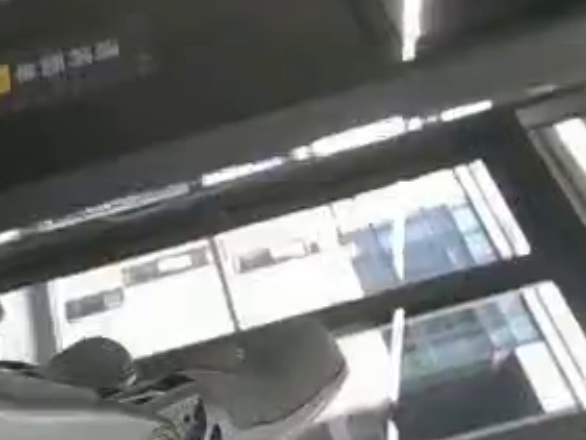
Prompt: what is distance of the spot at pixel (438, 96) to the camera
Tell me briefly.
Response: The spot at pixel (438, 96) appears at a camera distance of 47.9 cm.

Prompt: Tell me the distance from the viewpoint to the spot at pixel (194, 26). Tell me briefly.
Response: The range from the camera to the spot at pixel (194, 26) is 48.9 cm.

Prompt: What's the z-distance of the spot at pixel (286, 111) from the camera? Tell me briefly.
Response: The spot at pixel (286, 111) lies at roughly 45.9 cm from the camera.

